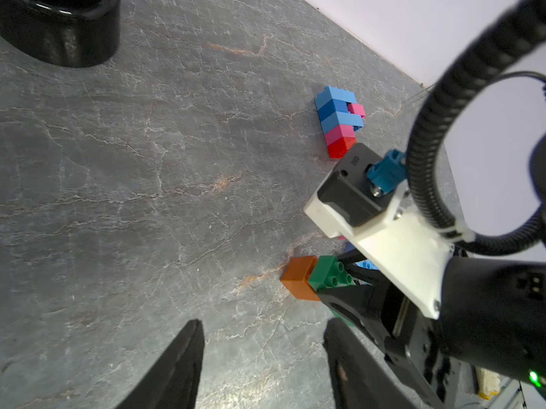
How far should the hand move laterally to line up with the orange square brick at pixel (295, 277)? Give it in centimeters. right: 3.6 centimeters
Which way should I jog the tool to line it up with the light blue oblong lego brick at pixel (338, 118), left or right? right
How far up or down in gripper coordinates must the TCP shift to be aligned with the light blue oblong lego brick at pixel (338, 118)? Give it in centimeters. up: 3.7 centimeters
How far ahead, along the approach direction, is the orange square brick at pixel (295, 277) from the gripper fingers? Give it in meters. 0.117 meters
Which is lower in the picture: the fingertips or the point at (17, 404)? the point at (17, 404)
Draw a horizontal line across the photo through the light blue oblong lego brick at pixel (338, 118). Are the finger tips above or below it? below
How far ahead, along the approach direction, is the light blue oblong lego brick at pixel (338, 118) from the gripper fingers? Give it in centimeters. 29.4 centimeters
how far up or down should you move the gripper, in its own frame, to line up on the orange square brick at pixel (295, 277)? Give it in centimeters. down: 8.5 centimeters
